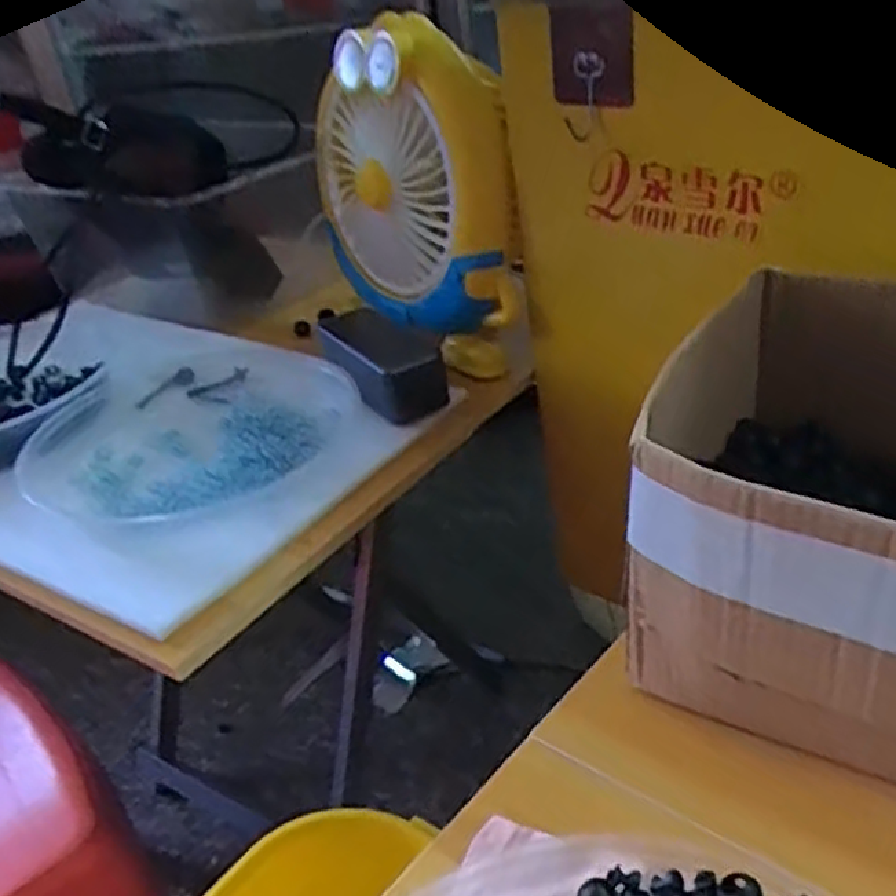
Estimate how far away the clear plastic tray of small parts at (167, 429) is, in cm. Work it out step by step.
Edges: (23, 446), (354, 409)
Actual span ≈ 26.8 cm
Apparent span = √((354 − 23)² + (446 − 409)²) = 333 px
Focal length ≈ 880 px
Depth = focal length × actual span / apparent span = 880 × 26.8 / 333 = 70.8 cm
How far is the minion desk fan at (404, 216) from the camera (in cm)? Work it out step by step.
Edges: (418, 12), (457, 372)
Actual span ≈ 31.4 cm
Apparent span = √((457 − 418)² + (372 − 12)²) = 362 px
Depth = focal length × actual span / apparent span = 880 × 31.4 / 362 = 76.3 cm
